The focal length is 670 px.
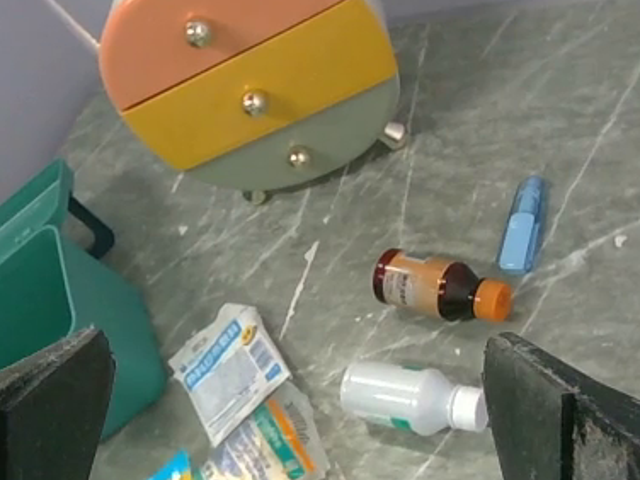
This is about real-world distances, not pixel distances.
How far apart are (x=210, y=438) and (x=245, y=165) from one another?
0.795 feet

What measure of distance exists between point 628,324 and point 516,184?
0.152m

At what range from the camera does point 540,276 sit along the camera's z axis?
1.624ft

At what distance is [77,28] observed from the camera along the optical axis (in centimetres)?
100.1

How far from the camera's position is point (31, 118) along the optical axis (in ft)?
3.109

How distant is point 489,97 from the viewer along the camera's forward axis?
2.010ft

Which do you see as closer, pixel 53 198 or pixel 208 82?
pixel 208 82

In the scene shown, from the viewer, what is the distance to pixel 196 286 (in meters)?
0.668

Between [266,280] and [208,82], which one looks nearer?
[208,82]

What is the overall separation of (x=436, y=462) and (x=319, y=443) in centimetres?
8.7

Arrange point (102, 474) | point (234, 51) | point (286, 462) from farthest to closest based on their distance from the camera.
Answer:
point (102, 474) → point (234, 51) → point (286, 462)

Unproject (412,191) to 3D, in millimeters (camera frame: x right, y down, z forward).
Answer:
(82, -43, 598)

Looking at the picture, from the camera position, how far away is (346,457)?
493 millimetres

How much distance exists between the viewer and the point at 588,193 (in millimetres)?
512

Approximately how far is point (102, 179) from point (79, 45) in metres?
0.275

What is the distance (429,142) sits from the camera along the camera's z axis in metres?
0.618

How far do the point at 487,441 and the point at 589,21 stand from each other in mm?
389

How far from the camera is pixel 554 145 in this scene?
551 mm

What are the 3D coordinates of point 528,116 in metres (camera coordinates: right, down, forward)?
(0.180, -0.106, 0.579)

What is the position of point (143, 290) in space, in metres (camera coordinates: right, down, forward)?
(-0.185, 0.053, 0.703)

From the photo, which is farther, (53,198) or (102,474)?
(53,198)

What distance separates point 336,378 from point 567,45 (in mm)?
360

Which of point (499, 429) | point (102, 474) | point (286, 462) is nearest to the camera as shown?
point (499, 429)
